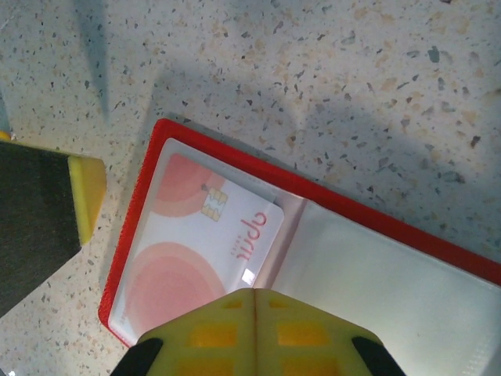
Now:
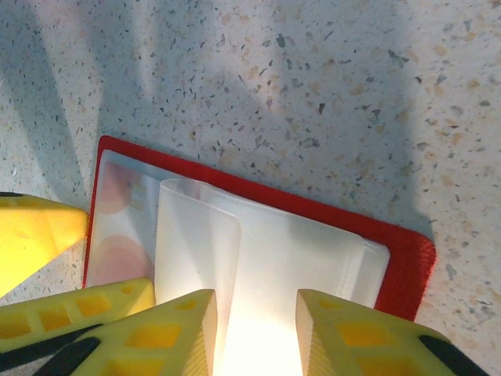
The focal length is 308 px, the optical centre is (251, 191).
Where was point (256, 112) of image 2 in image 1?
[385, 130]
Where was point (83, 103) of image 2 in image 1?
[130, 73]
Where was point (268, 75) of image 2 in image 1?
[410, 91]
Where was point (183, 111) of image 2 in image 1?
[281, 110]
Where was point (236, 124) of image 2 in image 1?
[354, 138]
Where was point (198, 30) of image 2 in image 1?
[318, 18]
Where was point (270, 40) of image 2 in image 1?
[419, 51]
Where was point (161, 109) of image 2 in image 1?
[249, 101]
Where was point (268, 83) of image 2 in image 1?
[408, 100]
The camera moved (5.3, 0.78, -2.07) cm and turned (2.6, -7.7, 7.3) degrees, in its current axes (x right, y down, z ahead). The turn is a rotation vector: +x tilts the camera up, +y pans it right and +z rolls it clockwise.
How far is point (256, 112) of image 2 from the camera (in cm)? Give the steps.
Same point in image 1: (385, 130)
Lens distortion: small
Without the rotation = (385, 130) rotated by (-2.6, 7.7, -7.3) degrees = (427, 120)
Shift in x = 427 - 256 = 171 px
Pixels from centre = 427 - 251 = 176 px
Depth = (focal length * move right - pixels from centre * move ahead) / shift = (308 * 5.3 - 176 * (-2.07)) / 171 = (1632.4 - (-364.32)) / 171 = 1996.72 / 171 = 11.7 cm
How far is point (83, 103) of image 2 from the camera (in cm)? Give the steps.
Same point in image 1: (130, 73)
Lens distortion: small
Without the rotation = (130, 73) rotated by (-2.6, 7.7, -7.3) degrees = (165, 106)
Shift in x = 165 - 83 = 82 px
Pixels from centre = 165 - 251 = -86 px
Depth = (focal length * move right - pixels from centre * move ahead) / shift = (308 * 5.3 - (-86) * (-2.07)) / 82 = (1632.4 - 178.02) / 82 = 1454.38 / 82 = 17.7 cm
